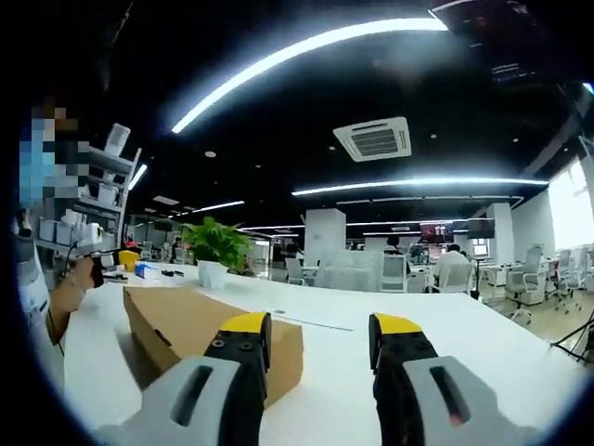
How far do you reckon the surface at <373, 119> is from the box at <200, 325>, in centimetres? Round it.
253

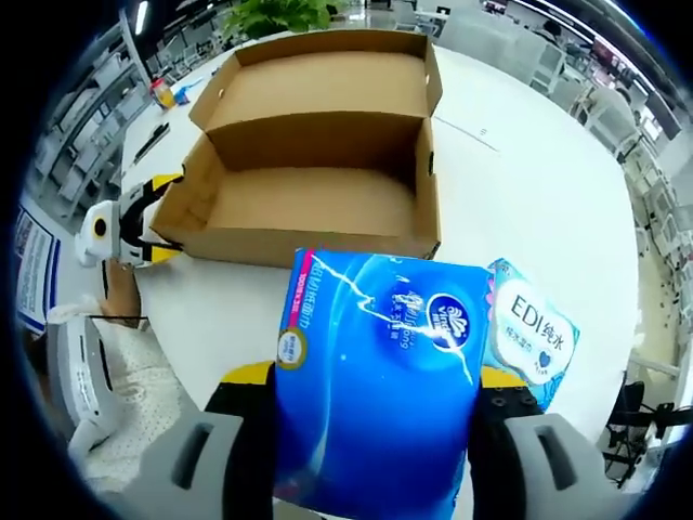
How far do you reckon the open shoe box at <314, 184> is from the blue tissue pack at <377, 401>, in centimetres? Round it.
27

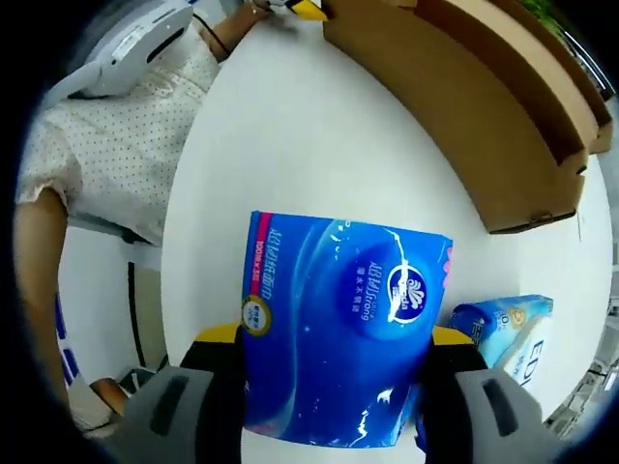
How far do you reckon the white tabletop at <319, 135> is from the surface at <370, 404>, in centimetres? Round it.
18

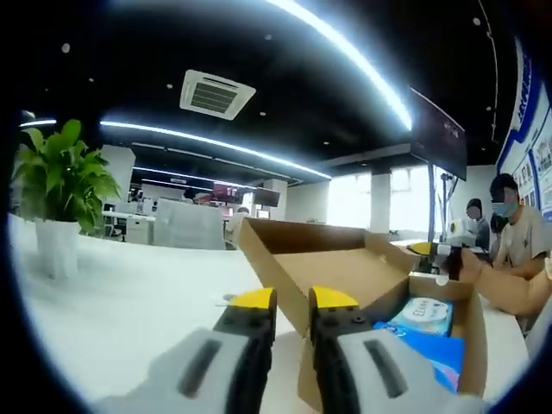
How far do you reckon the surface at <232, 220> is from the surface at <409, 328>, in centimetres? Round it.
276

